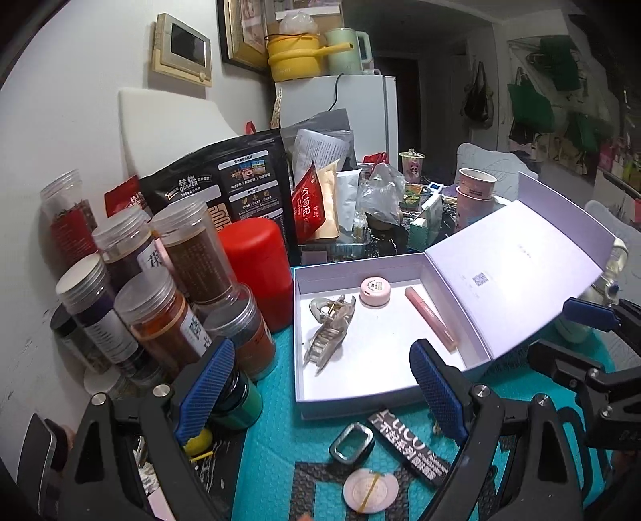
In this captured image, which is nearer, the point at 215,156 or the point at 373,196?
the point at 215,156

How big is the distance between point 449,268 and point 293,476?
348 millimetres

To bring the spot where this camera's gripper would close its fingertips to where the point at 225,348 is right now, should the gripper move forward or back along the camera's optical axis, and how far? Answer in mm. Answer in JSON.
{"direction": "back", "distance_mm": 27}

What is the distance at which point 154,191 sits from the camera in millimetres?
289

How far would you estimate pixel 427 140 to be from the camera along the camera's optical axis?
3.013 metres

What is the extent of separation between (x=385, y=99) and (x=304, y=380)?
3.475 feet

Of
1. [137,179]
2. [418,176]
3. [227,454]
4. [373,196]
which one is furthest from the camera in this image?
[418,176]

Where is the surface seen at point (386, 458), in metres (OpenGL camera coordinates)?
(0.072, -0.201, -0.201)

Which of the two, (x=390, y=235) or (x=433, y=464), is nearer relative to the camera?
(x=433, y=464)

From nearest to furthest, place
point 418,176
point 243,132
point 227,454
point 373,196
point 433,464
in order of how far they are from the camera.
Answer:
point 433,464
point 227,454
point 373,196
point 243,132
point 418,176

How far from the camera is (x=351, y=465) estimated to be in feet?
0.582

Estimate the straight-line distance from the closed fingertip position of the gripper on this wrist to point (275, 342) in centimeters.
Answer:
24.0

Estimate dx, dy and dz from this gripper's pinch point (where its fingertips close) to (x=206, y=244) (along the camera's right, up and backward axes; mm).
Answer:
(-109, 61, -89)

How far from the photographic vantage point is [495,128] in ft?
4.529

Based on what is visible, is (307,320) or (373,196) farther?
(373,196)

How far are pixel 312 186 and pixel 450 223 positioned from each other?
1.353 feet

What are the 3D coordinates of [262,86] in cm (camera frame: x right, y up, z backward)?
(-25.7, 83.9, -86.8)

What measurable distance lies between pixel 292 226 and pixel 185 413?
406 mm

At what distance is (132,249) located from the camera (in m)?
0.173

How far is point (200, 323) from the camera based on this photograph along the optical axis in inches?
9.51

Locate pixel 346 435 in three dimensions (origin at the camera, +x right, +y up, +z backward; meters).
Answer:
(0.026, -0.158, -0.198)

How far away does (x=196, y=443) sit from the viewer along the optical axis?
0.195 metres

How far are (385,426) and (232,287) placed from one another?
225 mm

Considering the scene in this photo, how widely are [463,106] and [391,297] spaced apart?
92.55 inches

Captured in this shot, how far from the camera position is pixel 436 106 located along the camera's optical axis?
2439mm

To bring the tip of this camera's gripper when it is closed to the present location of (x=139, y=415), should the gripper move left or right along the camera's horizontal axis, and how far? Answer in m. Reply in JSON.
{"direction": "left", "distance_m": 0.057}

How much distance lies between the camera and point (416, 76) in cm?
256.5
